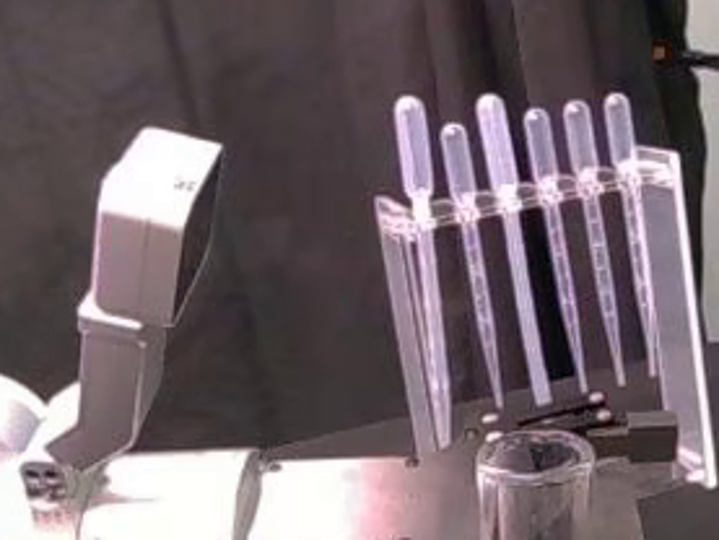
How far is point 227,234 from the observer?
1238 millimetres

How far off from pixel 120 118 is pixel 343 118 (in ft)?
0.848

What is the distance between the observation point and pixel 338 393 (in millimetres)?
1277

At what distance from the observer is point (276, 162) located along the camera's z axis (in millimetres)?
1214

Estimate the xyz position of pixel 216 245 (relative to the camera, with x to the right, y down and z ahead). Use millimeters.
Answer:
(-166, -32, 1242)

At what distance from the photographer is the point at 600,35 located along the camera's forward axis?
86.9 centimetres

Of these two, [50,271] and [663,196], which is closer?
[663,196]

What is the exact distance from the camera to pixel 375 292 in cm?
124.4

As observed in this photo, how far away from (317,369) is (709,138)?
63.2cm

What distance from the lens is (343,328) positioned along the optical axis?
1257 millimetres

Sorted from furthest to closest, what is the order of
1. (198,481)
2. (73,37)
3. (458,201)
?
(73,37) → (458,201) → (198,481)

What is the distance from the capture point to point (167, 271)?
0.281 metres

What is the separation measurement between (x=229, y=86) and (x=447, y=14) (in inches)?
12.17

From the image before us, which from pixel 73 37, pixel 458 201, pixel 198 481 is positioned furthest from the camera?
pixel 73 37

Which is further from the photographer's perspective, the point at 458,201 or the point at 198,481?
the point at 458,201

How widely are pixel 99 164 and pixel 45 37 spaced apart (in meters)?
0.158

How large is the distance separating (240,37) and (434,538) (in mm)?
931

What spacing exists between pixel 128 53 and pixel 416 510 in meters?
0.952

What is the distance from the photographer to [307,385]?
127.7cm

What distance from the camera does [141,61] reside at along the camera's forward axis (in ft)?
3.921

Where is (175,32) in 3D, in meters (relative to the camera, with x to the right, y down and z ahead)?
(-0.211, -0.275, 1.185)

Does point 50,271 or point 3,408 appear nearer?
point 3,408

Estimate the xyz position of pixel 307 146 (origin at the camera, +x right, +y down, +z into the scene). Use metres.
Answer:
(-0.059, -0.146, 1.208)
